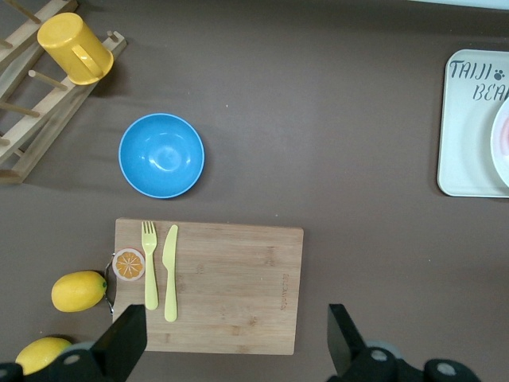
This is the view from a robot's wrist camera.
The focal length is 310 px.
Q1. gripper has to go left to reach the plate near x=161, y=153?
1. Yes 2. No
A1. 1.

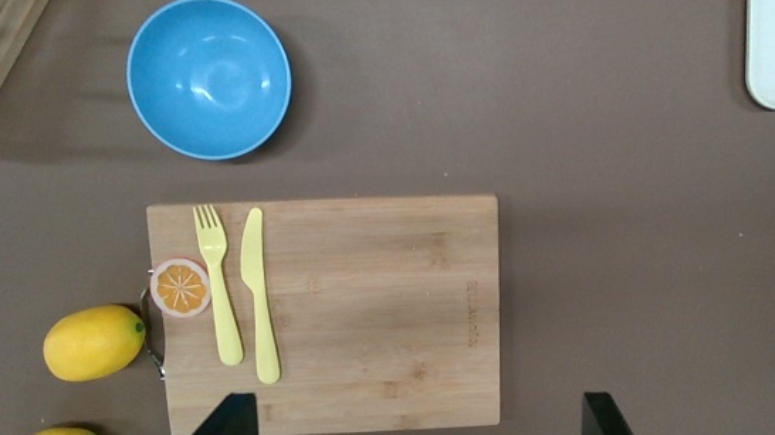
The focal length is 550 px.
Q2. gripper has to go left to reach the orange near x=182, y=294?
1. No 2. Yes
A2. 2.

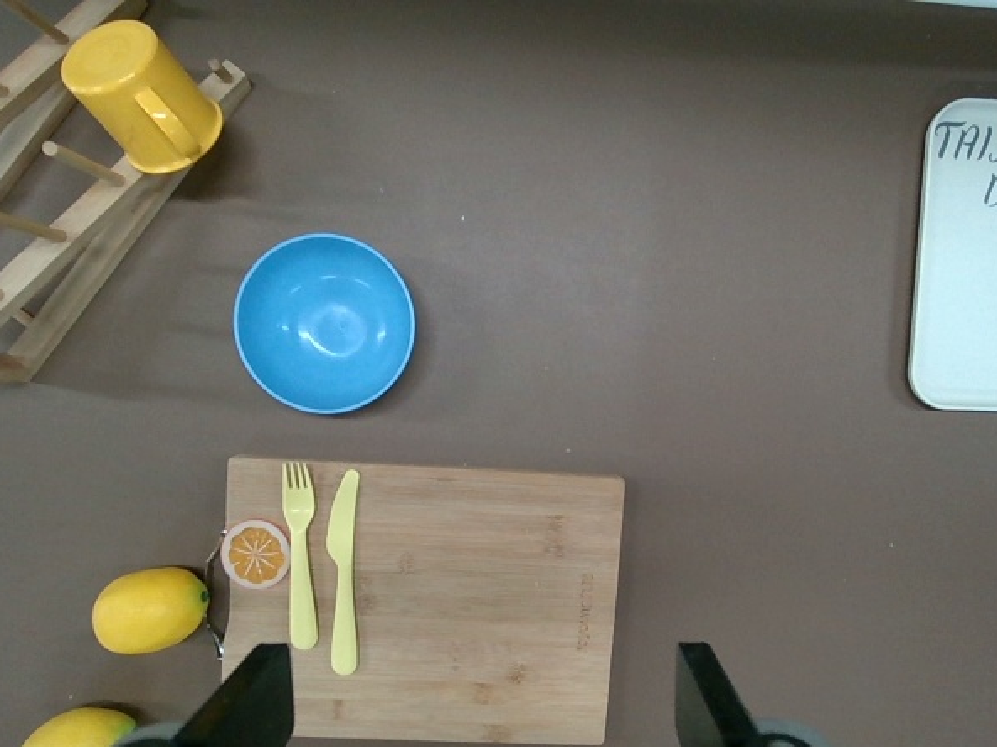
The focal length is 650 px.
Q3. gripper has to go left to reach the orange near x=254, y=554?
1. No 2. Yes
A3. 2.

